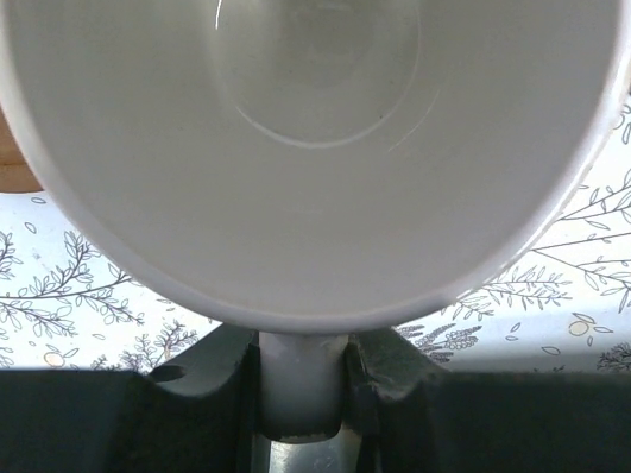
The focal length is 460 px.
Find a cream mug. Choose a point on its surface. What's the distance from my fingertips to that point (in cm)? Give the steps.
Where the fingertips would meet: pixel (304, 285), depth ≈ 14.9 cm
Cream mug: pixel (311, 132), depth ≈ 12.9 cm
Ahead = object depth - fingertip depth = 12.9 - 14.9 = -2.0 cm
Right of the fingertips ≈ 0.2 cm
Down from the fingertips ≈ -4.5 cm
Distance = sqrt(ahead^2 + right^2 + down^2) = sqrt((-2.0)^2 + 0.2^2 + (-4.5)^2) = 4.9 cm
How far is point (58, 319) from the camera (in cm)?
19.4
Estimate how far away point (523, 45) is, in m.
0.082
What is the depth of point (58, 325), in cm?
19.5
